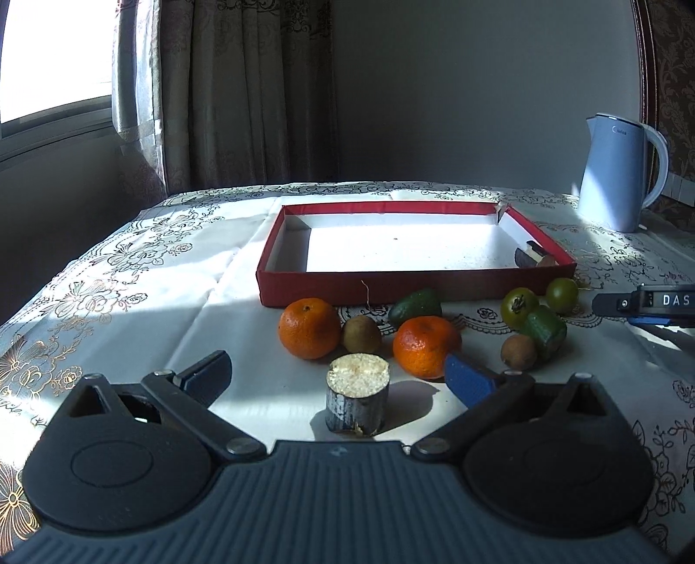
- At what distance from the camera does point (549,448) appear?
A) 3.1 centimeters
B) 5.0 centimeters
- B) 5.0 centimeters
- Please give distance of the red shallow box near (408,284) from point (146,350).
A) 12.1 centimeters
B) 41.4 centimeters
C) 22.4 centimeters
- C) 22.4 centimeters
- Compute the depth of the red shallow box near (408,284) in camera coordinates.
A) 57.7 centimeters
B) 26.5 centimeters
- B) 26.5 centimeters
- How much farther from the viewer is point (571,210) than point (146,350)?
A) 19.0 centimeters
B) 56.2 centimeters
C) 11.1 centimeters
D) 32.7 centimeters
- D) 32.7 centimeters
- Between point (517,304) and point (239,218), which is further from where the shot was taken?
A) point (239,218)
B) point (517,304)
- A) point (239,218)
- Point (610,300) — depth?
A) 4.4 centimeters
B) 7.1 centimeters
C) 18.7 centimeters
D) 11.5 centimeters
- C) 18.7 centimeters
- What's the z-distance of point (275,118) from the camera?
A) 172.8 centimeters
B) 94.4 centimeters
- B) 94.4 centimeters
